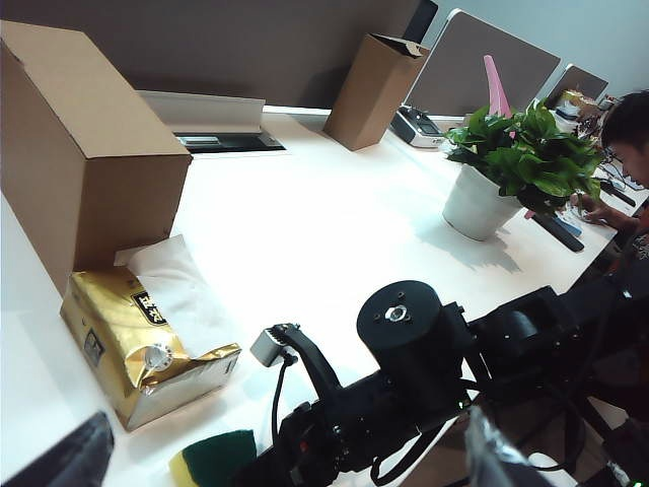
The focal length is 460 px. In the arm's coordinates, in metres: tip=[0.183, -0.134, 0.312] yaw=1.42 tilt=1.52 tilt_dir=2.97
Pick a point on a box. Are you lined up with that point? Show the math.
Box: pixel (95, 167)
Where the gripper would land if lowered straight down: below the image
Offset right in the image ≈ -0.145 m
Offset up in the image ≈ 0.274 m
Image right, in the arm's axes = (cos(yaw), sin(yaw)) = (cos(1.42), sin(1.42)) = (0.150, 0.989)
Image up, in the arm's axes = (-sin(yaw), cos(yaw)) = (-0.989, 0.150)
Move = offset right × image right + offset up × image up = -0.145 × (0.150, 0.989) + 0.274 × (-0.989, 0.150) = (-0.293, -0.102) m
New position = tip + move = (0.183, -0.134) + (-0.293, -0.102) = (-0.110, -0.236) m
Distance to move = √((-0.293)² + (-0.102)²) = 0.310 m
Lined up (within 0.02 m)? 0.310 ≥ 0.02, so no
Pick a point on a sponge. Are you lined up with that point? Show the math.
Sponge: pixel (208, 462)
Where the gripper would land if lowered straight down: below the image
Offset right in the image ≈ 0.008 m
Offset up in the image ≈ 0.154 m
Image right, in the arm's axes = (cos(yaw), sin(yaw)) = (cos(1.42), sin(1.42)) = (0.150, 0.989)
Image up, in the arm's axes = (-sin(yaw), cos(yaw)) = (-0.989, 0.150)
Move = offset right × image right + offset up × image up = 0.008 × (0.150, 0.989) + 0.154 × (-0.989, 0.150) = (-0.151, 0.031) m
New position = tip + move = (0.183, -0.134) + (-0.151, 0.031) = (0.032, -0.103) m
Distance to move = √((-0.151)² + 0.031²) = 0.154 m
Lined up (within 0.02 m)? 0.154 ≥ 0.02, so no
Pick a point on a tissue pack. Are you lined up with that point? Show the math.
Tissue pack: pixel (143, 367)
Where the gripper would land if lowered straight down: below the image
Offset right in the image ≈ -0.063 m
Offset up in the image ≈ 0.197 m
Image right, in the arm's axes = (cos(yaw), sin(yaw)) = (cos(1.42), sin(1.42)) = (0.150, 0.989)
Image up, in the arm's axes = (-sin(yaw), cos(yaw)) = (-0.989, 0.150)
Move = offset right × image right + offset up × image up = -0.063 × (0.150, 0.989) + 0.197 × (-0.989, 0.150) = (-0.204, -0.033) m
New position = tip + move = (0.183, -0.134) + (-0.204, -0.033) = (-0.021, -0.167) m
Distance to move = √((-0.204)² + (-0.033)²) = 0.207 m
Lined up (within 0.02 m)? 0.207 ≥ 0.02, so no
